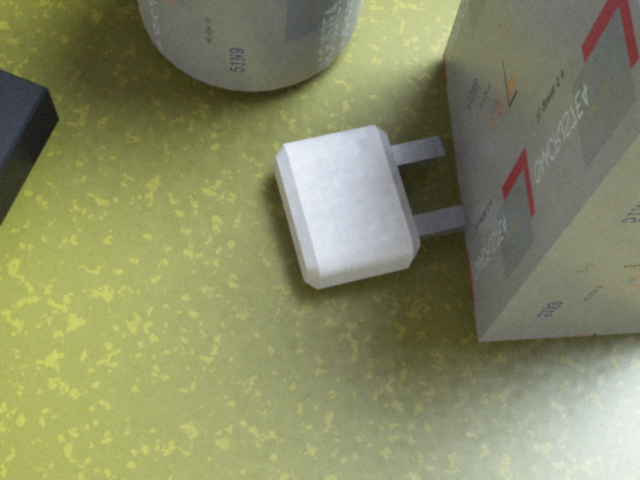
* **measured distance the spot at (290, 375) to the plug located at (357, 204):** 5.0 centimeters
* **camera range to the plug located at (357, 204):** 29.9 centimeters
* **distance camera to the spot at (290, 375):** 30.1 centimeters
